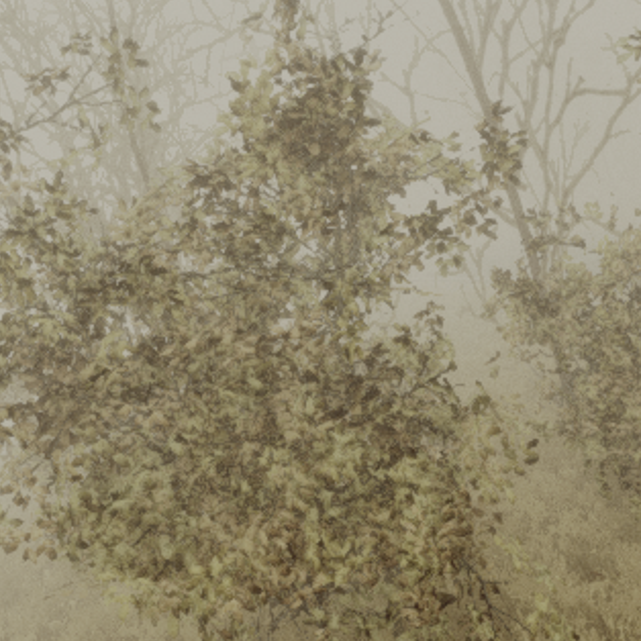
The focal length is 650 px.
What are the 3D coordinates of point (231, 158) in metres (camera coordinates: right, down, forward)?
(-0.76, -1.36, 5.29)

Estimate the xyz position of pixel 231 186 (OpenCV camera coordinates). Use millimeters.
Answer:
(-685, -1009, 4771)

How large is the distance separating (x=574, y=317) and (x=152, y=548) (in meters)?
4.33

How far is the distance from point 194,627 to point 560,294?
4.98 m

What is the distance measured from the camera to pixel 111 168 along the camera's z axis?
29.5ft

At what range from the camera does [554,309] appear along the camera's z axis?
6.81m

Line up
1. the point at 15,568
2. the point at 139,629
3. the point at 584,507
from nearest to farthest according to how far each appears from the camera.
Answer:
1. the point at 139,629
2. the point at 584,507
3. the point at 15,568

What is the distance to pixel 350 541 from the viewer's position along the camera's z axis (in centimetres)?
465

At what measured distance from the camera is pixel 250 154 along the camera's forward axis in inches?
169

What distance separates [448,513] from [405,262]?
6.19 ft

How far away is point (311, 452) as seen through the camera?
5.22 meters

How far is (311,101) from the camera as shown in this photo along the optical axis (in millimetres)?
4244

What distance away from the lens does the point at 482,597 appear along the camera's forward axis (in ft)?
16.8

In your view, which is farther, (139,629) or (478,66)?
(478,66)

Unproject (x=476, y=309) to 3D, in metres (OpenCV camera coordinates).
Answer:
(4.74, -0.44, 21.44)

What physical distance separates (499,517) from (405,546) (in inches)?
59.4

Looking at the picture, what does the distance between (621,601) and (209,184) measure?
4713mm

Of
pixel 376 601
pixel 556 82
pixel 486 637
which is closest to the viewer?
pixel 486 637

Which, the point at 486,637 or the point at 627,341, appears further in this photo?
the point at 627,341

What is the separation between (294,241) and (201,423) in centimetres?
172

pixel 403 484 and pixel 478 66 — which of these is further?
pixel 478 66
